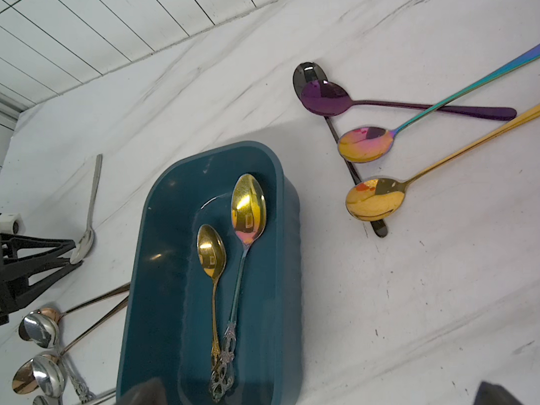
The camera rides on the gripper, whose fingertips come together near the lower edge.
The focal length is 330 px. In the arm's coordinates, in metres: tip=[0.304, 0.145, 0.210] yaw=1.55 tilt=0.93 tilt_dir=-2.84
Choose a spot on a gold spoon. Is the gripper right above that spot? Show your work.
Gold spoon: pixel (249, 215)
Spot straight below the gripper: (413, 379)
Gap right in the image ≈ -0.147 m
Gap up in the image ≈ 0.140 m
Image right, in the arm's axes = (cos(yaw), sin(yaw)) = (cos(1.55), sin(1.55)) = (0.021, 1.000)
Image up, in the arm's axes = (-sin(yaw), cos(yaw)) = (-1.000, 0.021)
Move = gap right × image right + gap up × image up = -0.147 × (0.021, 1.000) + 0.140 × (-1.000, 0.021) = (-0.143, -0.144) m
Target = tip + move = (0.304, 0.145) + (-0.143, -0.144) = (0.161, 0.001) m
Distance to move = √((-0.143)² + (-0.144)²) = 0.203 m
Lined up (within 0.02 m)? 0.203 ≥ 0.02, so no
